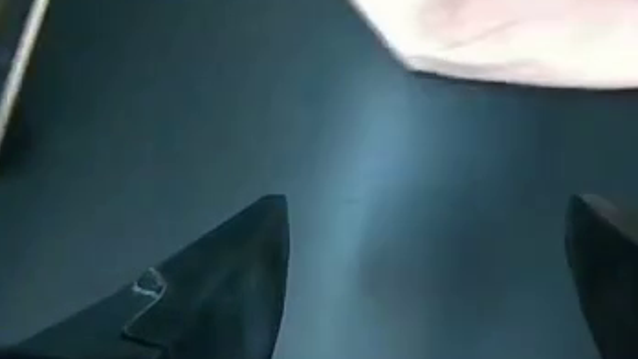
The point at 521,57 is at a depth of 10.9 inches.
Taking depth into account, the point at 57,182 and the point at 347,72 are 7.3 inches apart.
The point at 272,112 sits 13.6 inches from the camera.
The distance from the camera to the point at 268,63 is 13.6 inches.
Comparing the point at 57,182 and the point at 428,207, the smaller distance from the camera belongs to the point at 428,207.
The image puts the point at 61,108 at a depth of 14.8 inches.
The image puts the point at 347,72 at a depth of 13.2 inches.
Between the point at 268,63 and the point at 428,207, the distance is 4.9 inches.
